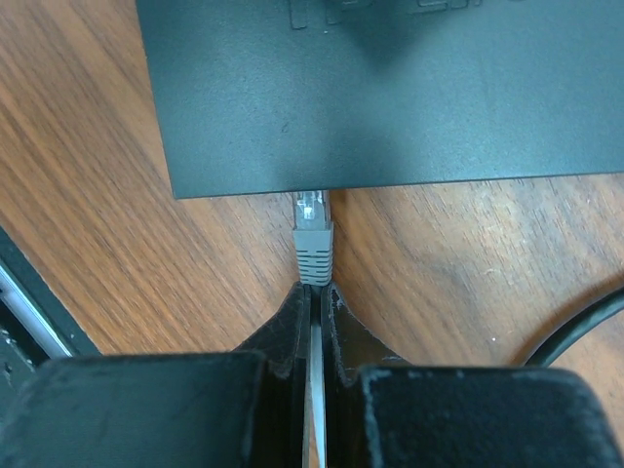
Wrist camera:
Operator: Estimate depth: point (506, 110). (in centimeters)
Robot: 9.6
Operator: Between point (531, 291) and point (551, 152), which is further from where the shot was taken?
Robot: point (531, 291)
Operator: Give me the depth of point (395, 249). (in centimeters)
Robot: 14.3
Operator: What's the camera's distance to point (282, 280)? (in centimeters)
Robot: 15.4
